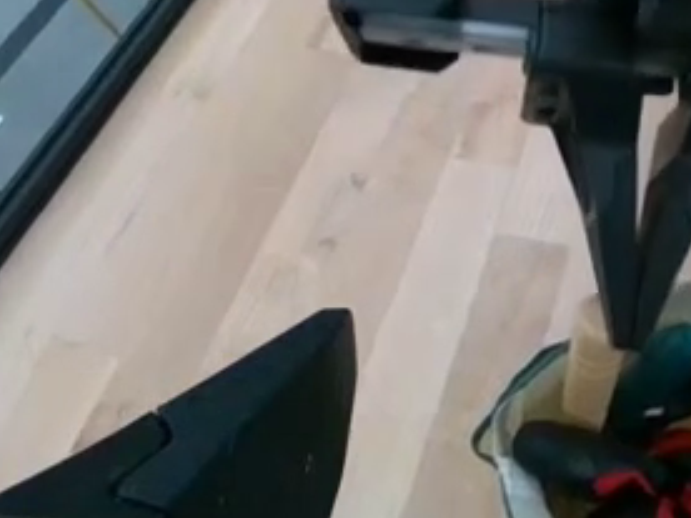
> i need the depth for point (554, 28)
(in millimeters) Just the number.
201
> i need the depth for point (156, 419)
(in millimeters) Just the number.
79
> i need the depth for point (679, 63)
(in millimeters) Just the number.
197
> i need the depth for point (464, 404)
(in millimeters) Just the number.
445
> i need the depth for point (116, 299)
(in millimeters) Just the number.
532
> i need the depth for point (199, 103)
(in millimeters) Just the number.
611
